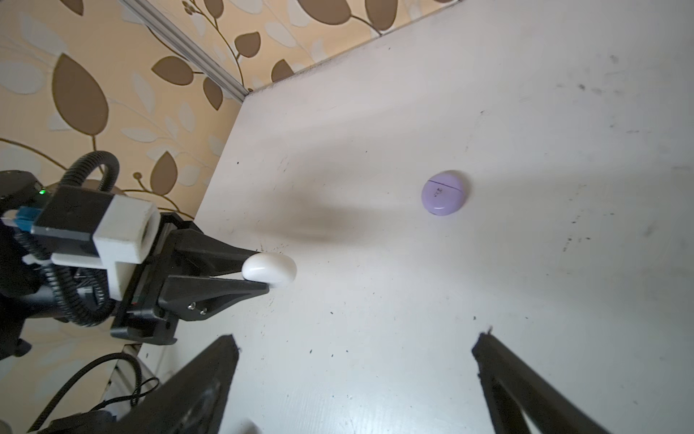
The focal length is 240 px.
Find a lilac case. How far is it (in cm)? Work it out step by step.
Position in the image: (445, 192)
Endpoints: (421, 193), (467, 193)
Apparent size = 467 − 421 = 46 px
Actual size ≈ 5.1 cm
Depth = focal length × actual size / apparent size = 240 × 5.1 / 46 = 26.6 cm
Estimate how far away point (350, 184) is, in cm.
39.5
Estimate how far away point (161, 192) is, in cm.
65.4
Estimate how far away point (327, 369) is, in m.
0.304
